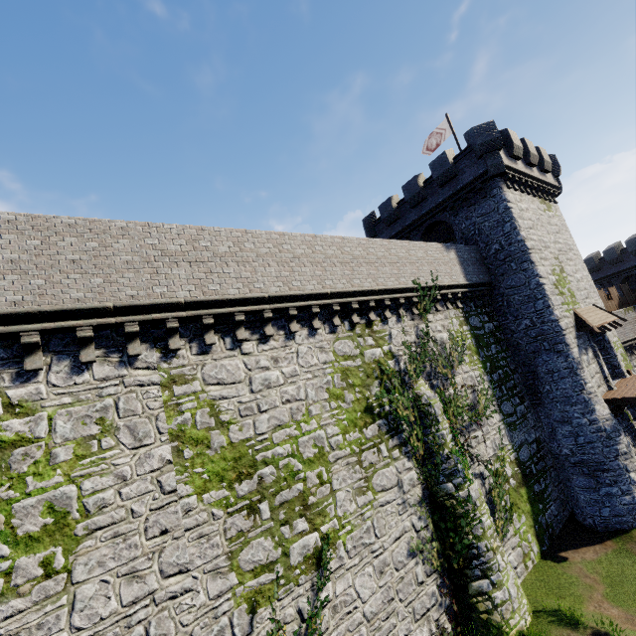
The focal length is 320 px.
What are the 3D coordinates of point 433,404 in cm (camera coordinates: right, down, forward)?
(492, 369, 1351)

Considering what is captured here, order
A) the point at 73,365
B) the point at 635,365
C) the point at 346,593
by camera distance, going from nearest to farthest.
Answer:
the point at 73,365 → the point at 346,593 → the point at 635,365

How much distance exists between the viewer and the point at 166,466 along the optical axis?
8125 millimetres

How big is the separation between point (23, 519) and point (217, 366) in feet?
16.6

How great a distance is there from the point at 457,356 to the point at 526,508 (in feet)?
26.4

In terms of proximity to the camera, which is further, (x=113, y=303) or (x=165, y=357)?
(x=165, y=357)

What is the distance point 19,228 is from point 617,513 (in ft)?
84.5

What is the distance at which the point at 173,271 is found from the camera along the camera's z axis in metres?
9.27

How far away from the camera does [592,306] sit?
2155cm

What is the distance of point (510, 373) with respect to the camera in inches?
743

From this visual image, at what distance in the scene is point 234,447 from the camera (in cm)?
915

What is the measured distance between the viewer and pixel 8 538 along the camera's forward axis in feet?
20.7

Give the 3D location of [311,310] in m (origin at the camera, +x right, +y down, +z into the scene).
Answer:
(-0.24, -0.28, 11.85)

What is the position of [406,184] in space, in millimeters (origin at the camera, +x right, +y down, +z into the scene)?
(6538, -9825, 23375)

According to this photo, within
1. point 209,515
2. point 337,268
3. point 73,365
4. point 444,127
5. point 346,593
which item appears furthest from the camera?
point 444,127

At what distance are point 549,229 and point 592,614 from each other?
2055 cm

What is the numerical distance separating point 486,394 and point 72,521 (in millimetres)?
16749

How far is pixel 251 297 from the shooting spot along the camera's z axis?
1036cm

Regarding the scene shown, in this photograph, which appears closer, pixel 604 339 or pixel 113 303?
pixel 113 303

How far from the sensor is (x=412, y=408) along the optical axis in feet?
44.4

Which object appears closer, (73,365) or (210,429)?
(73,365)

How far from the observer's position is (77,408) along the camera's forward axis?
7512 millimetres

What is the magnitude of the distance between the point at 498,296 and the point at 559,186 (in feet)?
41.5
